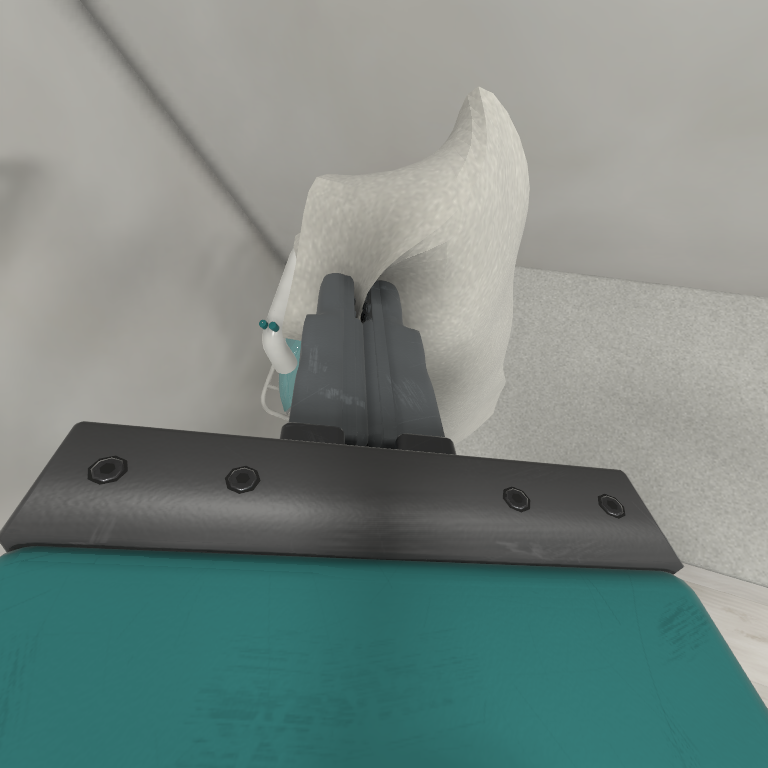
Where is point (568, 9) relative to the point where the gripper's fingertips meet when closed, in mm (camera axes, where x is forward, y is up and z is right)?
(248, 334, 188)

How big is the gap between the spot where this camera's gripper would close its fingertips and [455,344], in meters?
0.048

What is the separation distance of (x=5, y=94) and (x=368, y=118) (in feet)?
1.434

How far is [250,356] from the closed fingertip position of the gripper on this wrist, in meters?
0.954

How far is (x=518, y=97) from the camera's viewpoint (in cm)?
49.4

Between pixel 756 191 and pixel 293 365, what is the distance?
2.151 ft

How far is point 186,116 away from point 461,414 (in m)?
0.718

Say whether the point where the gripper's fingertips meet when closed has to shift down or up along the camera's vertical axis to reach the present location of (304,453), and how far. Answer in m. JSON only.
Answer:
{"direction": "down", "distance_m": 0.037}

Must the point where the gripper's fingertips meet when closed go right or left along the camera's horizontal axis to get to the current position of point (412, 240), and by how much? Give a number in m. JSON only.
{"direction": "right", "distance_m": 0.019}

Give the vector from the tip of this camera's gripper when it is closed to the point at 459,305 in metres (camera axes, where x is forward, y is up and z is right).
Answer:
(0.001, 0.003, 0.038)

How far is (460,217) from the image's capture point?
0.124m

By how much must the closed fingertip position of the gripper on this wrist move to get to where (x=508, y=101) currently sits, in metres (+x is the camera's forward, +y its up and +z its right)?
(0.351, 0.316, 0.162)

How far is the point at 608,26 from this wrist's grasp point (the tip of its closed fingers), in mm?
468

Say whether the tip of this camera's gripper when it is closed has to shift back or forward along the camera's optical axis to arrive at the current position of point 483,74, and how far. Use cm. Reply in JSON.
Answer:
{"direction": "forward", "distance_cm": 32.9}

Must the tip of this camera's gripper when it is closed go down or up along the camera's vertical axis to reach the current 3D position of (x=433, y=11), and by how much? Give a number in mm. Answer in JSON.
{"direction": "up", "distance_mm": 364}

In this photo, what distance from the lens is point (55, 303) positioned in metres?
0.590

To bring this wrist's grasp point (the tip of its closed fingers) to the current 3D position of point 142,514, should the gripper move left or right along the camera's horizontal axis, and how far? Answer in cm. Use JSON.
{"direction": "left", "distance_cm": 2.0}

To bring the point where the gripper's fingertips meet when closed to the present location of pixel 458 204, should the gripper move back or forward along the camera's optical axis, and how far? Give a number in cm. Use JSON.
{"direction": "back", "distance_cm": 2.7}

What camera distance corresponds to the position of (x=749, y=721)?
4.9 centimetres

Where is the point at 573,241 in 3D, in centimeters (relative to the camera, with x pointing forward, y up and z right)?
(70.0, 24.1, 32.0)
